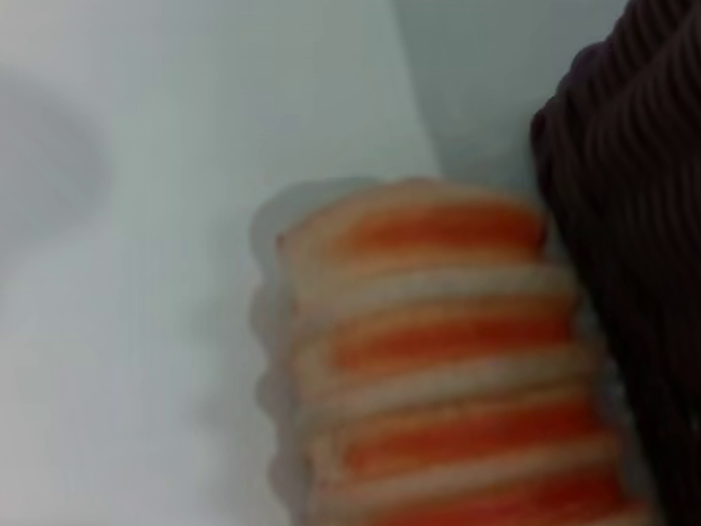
Q: depth from camera for the surface at (223, 125)
Tell me briefly.
A: 23.1 cm.
Q: Checking: how far is the surface at (650, 201) from the surface at (347, 38)? Answer in a sentence.
A: I get 7.5 cm.
Q: Please report how much more distance separates the camera from the surface at (347, 38) than from the surface at (652, 237). Tell me briefly.
A: Roughly 3.7 cm farther from the camera.
Q: How far does the surface at (652, 237) sit from the surface at (564, 448)? Tell me briefly.
A: Just about 4.0 cm.
Q: I need the actual distance from the surface at (223, 125) to the surface at (453, 491), not the on-screen one. Tell me briefly.
A: Roughly 8.3 cm in a straight line.
